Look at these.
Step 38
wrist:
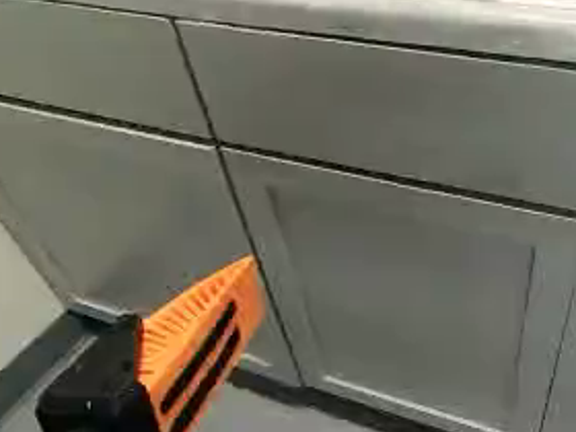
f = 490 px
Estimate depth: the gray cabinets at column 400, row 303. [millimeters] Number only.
694
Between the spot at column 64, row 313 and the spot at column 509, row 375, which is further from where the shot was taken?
spot at column 64, row 313
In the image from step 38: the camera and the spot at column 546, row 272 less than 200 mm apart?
no
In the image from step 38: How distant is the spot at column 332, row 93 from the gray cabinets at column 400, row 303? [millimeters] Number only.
336
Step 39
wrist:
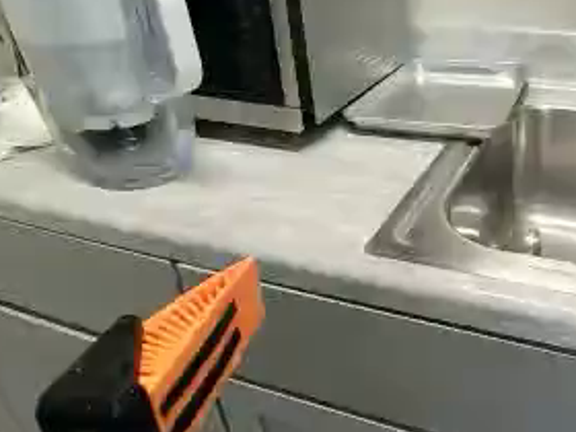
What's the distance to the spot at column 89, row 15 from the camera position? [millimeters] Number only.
533
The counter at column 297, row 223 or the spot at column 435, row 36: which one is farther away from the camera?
spot at column 435, row 36
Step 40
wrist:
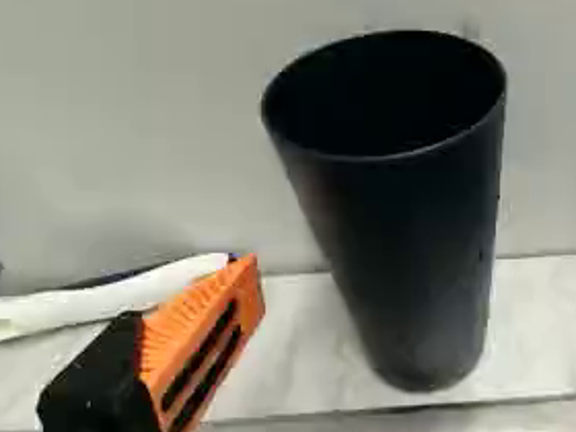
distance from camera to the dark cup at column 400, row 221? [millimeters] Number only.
163
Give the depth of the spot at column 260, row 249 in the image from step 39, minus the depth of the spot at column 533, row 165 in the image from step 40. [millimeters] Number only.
257
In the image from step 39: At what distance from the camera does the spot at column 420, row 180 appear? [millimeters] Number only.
553
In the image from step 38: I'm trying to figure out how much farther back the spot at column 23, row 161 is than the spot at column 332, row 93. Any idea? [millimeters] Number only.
421
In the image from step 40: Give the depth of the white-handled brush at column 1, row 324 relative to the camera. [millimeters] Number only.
355
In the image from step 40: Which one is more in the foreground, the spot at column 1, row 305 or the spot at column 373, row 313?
spot at column 373, row 313
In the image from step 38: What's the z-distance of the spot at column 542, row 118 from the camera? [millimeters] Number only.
389
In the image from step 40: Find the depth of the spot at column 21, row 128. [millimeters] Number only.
303
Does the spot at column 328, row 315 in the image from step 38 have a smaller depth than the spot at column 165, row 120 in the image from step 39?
no
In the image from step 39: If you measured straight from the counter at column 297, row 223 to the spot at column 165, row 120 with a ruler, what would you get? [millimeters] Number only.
203
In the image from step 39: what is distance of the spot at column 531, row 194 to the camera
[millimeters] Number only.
734
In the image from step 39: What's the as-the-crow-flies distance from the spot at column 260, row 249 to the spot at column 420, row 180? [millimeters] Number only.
191
